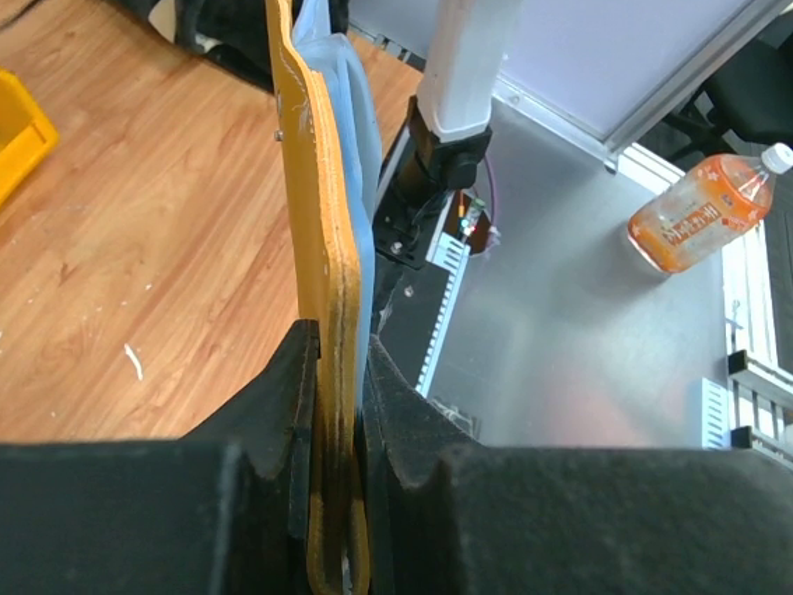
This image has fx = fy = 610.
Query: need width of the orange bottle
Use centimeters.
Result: 9.4
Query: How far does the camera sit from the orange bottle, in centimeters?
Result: 70.1
